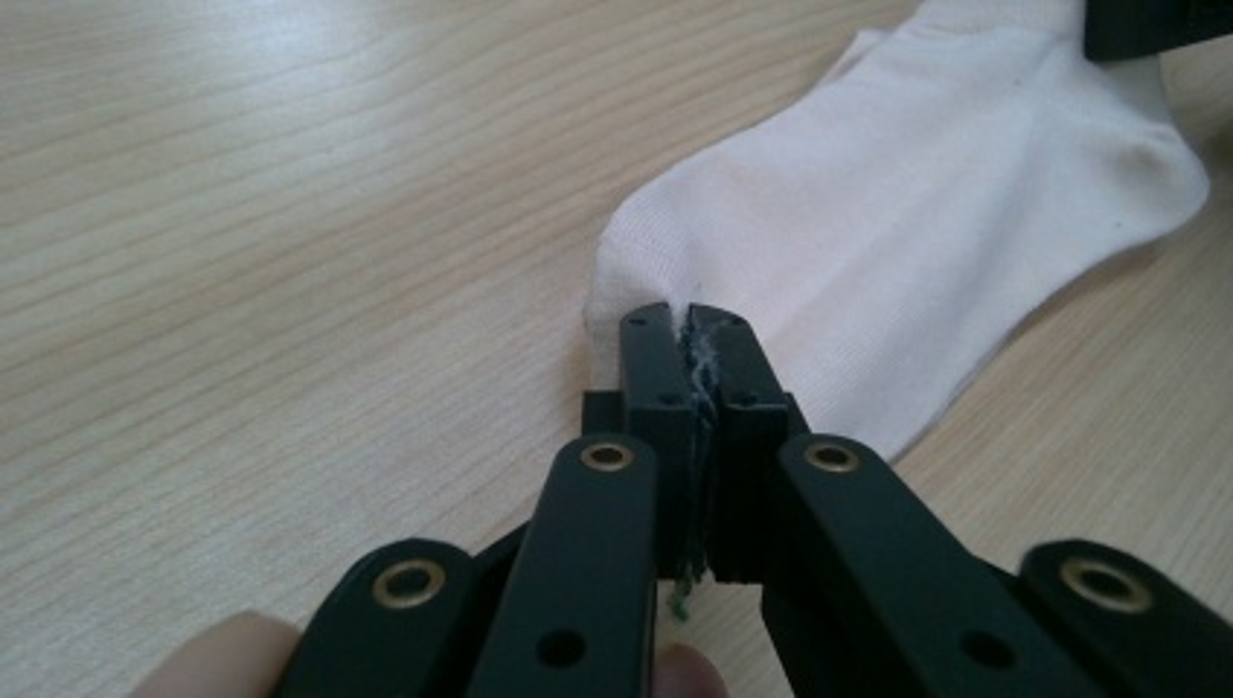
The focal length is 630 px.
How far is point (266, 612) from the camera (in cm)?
9.7
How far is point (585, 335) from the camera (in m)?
0.125
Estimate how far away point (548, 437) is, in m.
0.119
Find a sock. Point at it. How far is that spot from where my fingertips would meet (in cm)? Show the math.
Where the fingertips would meet: at (670, 391), depth ≈ 11.4 cm
Sock: at (978, 161), depth ≈ 15.8 cm
Forward = object depth − fingertip depth = 15.8 − 11.4 = 4.4 cm
Right of the fingertips ≈ 8.1 cm
Down from the fingertips ≈ -5.5 cm
Distance = √(forward² + right² + down²) = √(4.4² + 8.1² + (-5.5)²) = 10.7 cm
